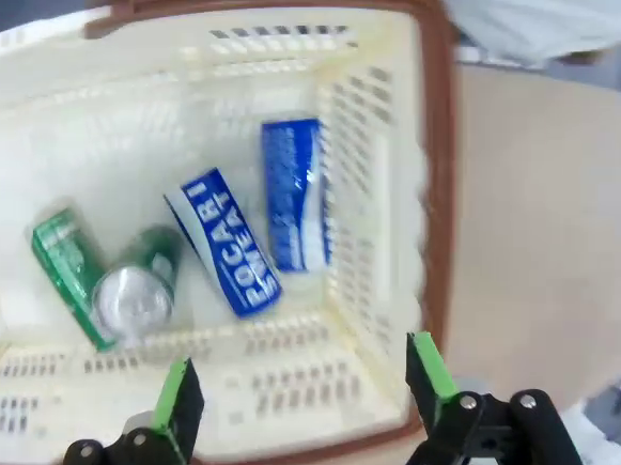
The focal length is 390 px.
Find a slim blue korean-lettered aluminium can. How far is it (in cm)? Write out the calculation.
Pixel: (205, 208)
Edge pixels: (190, 182), (261, 310)
Size in the image = sqrt((261 - 190)**2 + (310 - 182)**2) = 146 px
Physical size ~ 12.4 cm
Depth = focal length * physical size / size in the image = 390 * 12.4 / 146 = 33.1 cm
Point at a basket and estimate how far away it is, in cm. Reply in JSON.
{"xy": [95, 106], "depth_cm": 30.8}
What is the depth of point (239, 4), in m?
0.138
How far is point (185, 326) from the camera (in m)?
0.378
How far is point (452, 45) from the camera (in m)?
0.151
